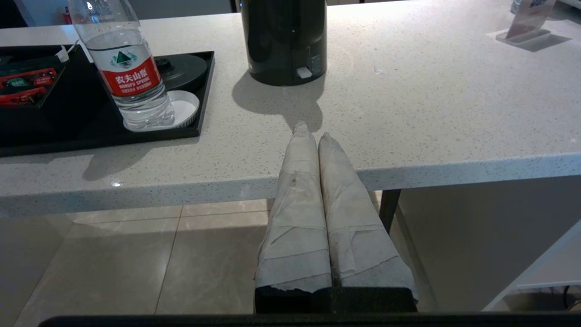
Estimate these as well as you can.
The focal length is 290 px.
1. From where this photo was taken, how far away is point (50, 82), in cm?
Around 35.8 cm.
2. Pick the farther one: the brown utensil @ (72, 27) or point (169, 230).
Not in frame.
3. Report the depth value at point (174, 159). Use cm.
Around 32.8 cm.
4. Between point (504, 168) and the kettle @ (284, 41), what's the distance, in cm?
Around 29.8 cm.
